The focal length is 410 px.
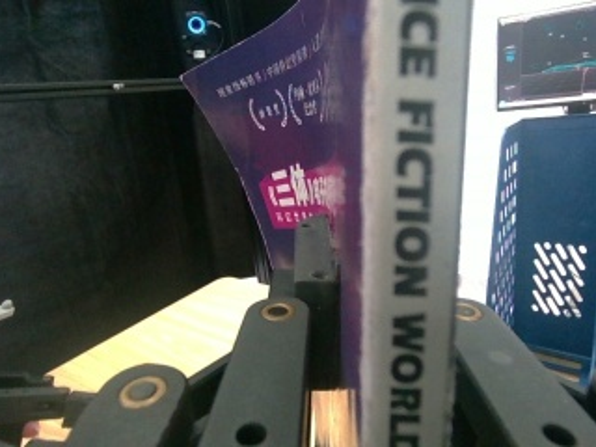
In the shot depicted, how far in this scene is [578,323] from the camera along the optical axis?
431 mm

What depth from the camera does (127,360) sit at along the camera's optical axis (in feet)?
1.913

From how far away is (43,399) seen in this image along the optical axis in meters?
0.290

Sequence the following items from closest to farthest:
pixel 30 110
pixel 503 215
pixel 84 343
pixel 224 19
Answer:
pixel 503 215 < pixel 30 110 < pixel 84 343 < pixel 224 19

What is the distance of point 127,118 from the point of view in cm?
137.3

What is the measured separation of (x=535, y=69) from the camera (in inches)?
62.13

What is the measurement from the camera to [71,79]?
1232 millimetres

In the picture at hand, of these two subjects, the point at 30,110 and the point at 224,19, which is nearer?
the point at 30,110

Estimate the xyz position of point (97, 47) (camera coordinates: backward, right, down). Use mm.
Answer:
(-1284, -627, -553)

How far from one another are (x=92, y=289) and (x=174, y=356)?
0.894 metres

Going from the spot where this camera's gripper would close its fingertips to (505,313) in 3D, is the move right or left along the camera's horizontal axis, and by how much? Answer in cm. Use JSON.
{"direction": "right", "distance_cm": 21.2}

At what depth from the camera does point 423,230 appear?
0.042 m

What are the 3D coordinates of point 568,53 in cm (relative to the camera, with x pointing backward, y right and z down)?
(-151.3, 104.7, -65.8)

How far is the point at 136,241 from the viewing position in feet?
4.712

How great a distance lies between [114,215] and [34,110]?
0.379 metres

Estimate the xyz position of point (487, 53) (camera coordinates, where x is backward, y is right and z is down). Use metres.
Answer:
(-1.628, 0.779, -0.701)

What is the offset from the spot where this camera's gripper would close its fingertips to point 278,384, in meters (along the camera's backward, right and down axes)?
(0.057, -0.015, 0.016)

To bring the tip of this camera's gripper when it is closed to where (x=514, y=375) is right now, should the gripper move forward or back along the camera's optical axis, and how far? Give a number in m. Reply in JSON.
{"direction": "back", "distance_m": 0.055}

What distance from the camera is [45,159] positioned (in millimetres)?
1193

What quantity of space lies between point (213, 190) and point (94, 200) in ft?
1.691

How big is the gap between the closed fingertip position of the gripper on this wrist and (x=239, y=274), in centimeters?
180.4

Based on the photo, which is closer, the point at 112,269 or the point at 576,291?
the point at 576,291

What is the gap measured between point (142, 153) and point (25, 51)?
430 millimetres

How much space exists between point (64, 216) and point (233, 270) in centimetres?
77.4

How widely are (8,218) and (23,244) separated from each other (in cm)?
8.2

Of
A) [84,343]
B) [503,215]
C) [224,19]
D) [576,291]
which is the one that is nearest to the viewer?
[503,215]

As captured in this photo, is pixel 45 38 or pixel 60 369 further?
pixel 45 38
